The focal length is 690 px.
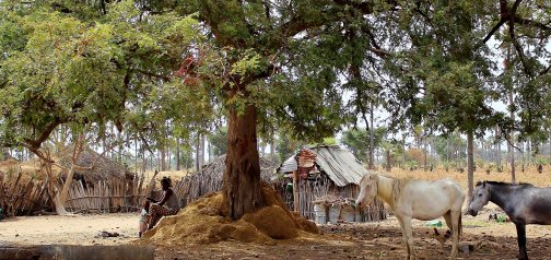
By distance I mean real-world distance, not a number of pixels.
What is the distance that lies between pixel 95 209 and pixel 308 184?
1121cm

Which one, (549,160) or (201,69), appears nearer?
(201,69)

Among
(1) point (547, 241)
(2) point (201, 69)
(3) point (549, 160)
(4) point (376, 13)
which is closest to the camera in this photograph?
(2) point (201, 69)

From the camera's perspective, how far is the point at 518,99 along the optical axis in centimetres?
1210

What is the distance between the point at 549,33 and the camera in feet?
42.7

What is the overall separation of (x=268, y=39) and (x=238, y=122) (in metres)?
2.86

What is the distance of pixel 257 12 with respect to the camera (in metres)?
12.4

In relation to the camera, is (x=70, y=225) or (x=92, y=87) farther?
(x=70, y=225)

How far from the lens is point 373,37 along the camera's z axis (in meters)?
14.2

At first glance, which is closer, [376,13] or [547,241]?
[376,13]

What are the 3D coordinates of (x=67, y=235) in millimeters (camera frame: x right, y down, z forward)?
(-5367, 2721, 18112)

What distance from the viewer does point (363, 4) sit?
1323 cm

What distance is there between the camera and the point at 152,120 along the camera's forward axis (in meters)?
10.5

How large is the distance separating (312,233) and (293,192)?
771 cm

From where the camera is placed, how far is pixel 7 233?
2010 centimetres

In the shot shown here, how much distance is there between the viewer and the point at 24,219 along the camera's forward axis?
1027 inches

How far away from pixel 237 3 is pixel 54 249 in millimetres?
5199

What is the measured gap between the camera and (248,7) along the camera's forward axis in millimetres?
12297

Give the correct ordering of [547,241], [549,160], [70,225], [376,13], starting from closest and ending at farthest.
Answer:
[376,13] < [547,241] < [70,225] < [549,160]

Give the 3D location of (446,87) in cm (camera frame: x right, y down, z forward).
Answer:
(278, -68, 1114)

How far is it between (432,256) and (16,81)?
7361 millimetres

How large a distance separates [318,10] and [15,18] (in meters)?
5.23

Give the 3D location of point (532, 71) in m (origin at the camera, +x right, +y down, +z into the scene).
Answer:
(5.20, -1.18, 13.78)
